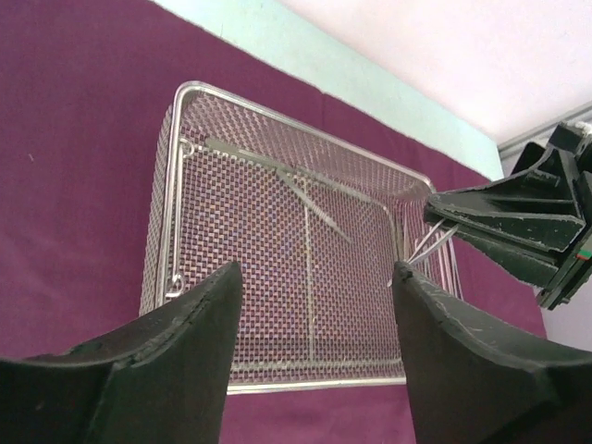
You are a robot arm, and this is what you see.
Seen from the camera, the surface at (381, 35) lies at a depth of 62.4 cm.
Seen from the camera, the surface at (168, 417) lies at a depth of 7.9 cm.
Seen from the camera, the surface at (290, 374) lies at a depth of 38.0 cm.
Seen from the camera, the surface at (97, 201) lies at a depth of 33.1 cm.
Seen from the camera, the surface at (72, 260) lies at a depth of 30.6 cm.
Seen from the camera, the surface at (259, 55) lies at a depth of 50.7 cm.
